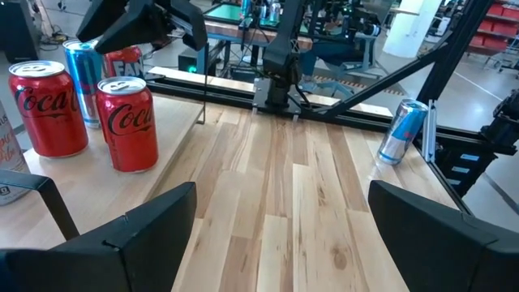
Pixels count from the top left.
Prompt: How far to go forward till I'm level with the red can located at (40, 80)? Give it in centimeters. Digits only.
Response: 22

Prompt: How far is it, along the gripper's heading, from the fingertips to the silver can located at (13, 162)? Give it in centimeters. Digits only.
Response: 17

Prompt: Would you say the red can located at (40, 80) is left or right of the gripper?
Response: left

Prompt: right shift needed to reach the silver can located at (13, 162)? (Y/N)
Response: N.

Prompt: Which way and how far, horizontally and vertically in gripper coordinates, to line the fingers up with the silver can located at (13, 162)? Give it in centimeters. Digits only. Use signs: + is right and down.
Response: (-29, 6)

